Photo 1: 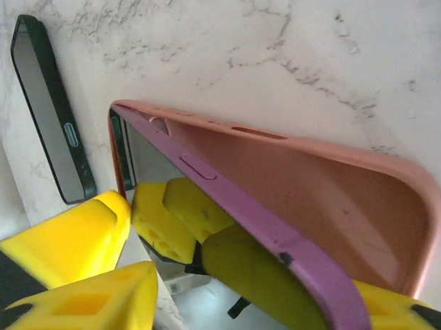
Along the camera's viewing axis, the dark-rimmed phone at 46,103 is 22.2 cm out.
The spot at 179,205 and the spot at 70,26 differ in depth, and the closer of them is the spot at 179,205.
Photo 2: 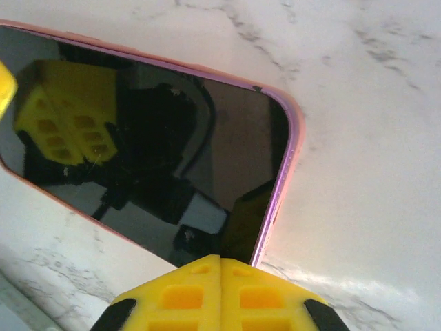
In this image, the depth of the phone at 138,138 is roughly 10.6 cm.
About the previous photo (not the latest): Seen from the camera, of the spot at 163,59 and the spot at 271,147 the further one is the spot at 163,59.
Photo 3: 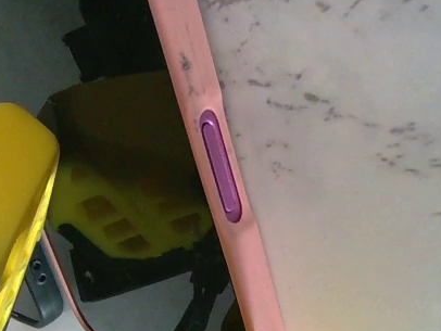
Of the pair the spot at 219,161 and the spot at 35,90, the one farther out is the spot at 35,90.
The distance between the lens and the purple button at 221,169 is 7.9 cm.
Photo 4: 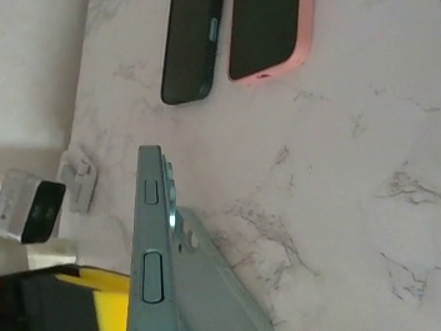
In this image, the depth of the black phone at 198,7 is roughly 41.1 cm.
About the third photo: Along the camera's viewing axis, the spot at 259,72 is 7.5 cm out.
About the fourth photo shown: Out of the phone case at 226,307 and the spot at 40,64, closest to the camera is the phone case at 226,307.
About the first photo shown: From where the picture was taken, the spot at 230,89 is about 10.5 cm away.
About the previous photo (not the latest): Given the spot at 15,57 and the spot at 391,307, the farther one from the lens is the spot at 15,57.
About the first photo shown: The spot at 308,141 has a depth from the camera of 8.7 cm.
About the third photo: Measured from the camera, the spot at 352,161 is 6.9 cm away.
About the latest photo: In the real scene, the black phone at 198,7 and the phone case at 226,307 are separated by 24.0 cm, point to point.
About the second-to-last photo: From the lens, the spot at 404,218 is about 6.6 cm away.
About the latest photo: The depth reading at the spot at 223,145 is 37.0 cm.
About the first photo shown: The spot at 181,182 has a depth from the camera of 10.0 cm.
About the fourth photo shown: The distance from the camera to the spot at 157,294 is 8.7 cm.
